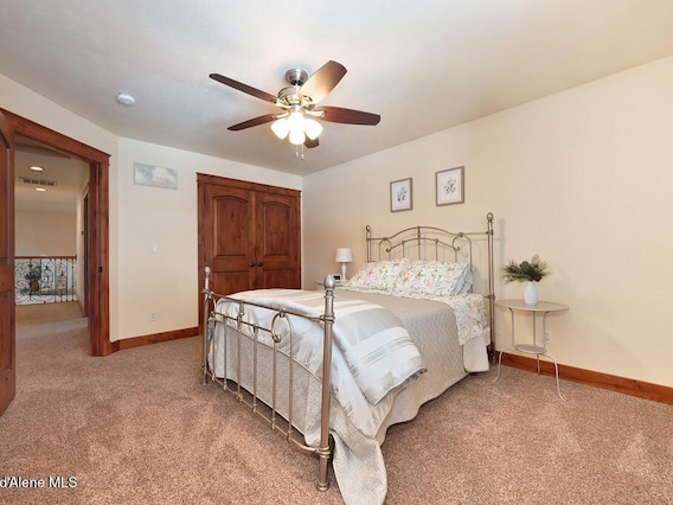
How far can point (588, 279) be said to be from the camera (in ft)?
8.68

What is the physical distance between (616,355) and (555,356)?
42 cm

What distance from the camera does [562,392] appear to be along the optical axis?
247 cm

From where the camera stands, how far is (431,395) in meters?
2.25

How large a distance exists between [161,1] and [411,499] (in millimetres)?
2777

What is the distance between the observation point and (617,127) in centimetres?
251

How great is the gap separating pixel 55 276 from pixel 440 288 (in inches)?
372

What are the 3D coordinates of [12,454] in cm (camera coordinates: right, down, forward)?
(-177, 110, 167)

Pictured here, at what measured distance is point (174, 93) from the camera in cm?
261

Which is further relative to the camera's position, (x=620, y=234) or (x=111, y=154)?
(x=111, y=154)

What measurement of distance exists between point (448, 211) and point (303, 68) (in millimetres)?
2160

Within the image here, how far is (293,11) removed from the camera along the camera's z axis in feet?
5.76

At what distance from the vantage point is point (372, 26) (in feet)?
6.19

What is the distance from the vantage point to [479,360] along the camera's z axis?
9.12 ft

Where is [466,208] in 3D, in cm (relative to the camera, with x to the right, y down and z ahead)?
(140, -48, 340)

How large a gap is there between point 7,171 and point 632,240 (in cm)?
469

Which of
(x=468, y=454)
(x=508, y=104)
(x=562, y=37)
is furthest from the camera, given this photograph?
(x=508, y=104)

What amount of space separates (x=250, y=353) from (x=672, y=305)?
3082 mm

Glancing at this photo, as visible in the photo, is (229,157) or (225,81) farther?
(229,157)

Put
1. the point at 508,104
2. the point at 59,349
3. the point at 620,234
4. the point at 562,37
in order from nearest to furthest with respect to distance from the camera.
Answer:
the point at 562,37 → the point at 620,234 → the point at 508,104 → the point at 59,349

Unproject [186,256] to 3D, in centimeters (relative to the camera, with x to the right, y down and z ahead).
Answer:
(-201, 6, 415)

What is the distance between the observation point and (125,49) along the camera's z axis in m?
2.05

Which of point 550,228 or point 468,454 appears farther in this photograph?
point 550,228
